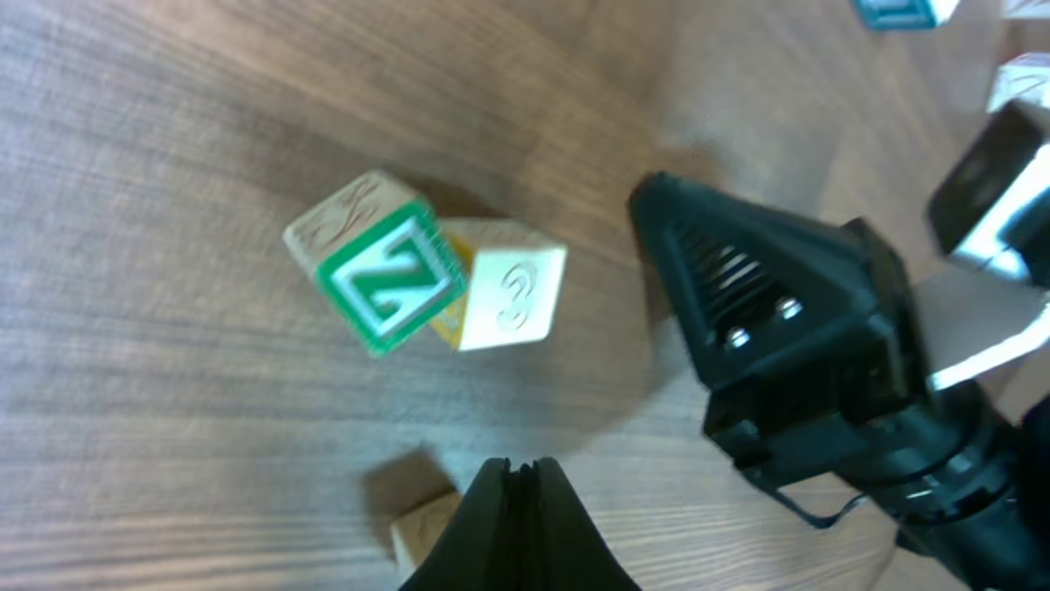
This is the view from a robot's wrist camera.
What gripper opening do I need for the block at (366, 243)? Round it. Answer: 3 centimeters
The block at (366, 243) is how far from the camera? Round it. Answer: 12 centimeters
